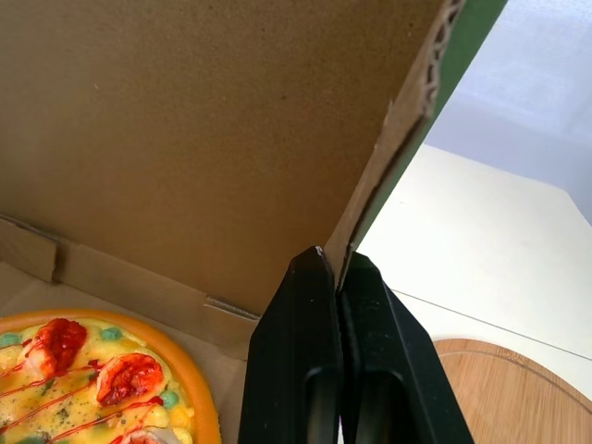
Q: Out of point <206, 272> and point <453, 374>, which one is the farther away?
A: Between point <206, 272> and point <453, 374>, the object deeper in the scene is point <453, 374>.
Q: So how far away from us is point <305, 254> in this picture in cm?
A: In this image, the depth of point <305, 254> is roughly 8.4 cm.
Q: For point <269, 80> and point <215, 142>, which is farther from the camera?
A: When point <269, 80> and point <215, 142> are compared by camera distance, the farther is point <215, 142>.
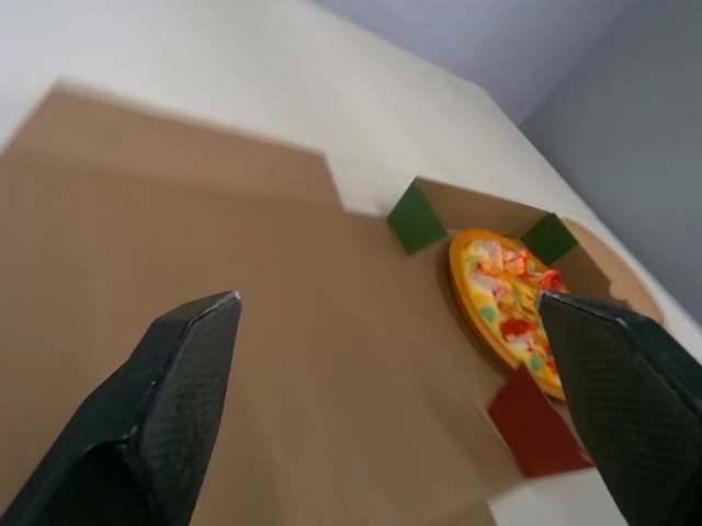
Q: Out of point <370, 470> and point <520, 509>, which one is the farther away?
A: Between point <370, 470> and point <520, 509>, the object deeper in the scene is point <520, 509>.
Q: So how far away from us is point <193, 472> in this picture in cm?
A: In this image, the depth of point <193, 472> is roughly 7.1 cm.
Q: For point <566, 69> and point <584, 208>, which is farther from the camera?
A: When point <566, 69> and point <584, 208> are compared by camera distance, the farther is point <566, 69>.
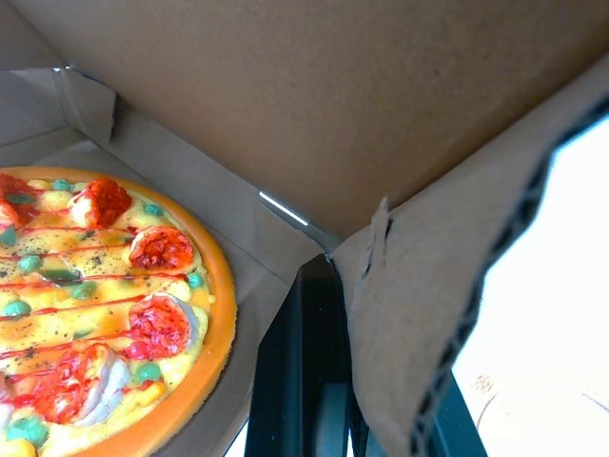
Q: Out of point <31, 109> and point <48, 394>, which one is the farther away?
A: Between point <31, 109> and point <48, 394>, the object deeper in the scene is point <31, 109>.
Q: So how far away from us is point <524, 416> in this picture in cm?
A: In this image, the depth of point <524, 416> is roughly 21.0 cm.
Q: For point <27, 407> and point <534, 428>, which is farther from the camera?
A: When point <27, 407> and point <534, 428> are compared by camera distance, the farther is point <534, 428>.
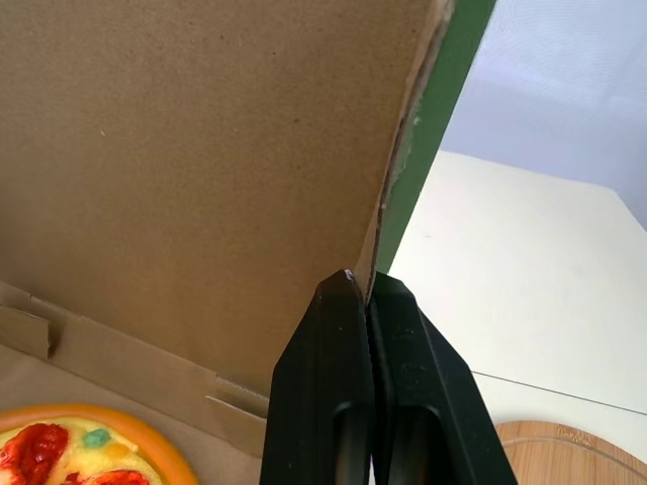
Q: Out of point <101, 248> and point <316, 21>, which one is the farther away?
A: Between point <101, 248> and point <316, 21>, the object deeper in the scene is point <101, 248>.
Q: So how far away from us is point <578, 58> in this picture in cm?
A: In this image, the depth of point <578, 58> is roughly 53.9 cm.
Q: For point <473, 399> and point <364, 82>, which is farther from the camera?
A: When point <473, 399> and point <364, 82> are compared by camera distance, the farther is point <364, 82>.
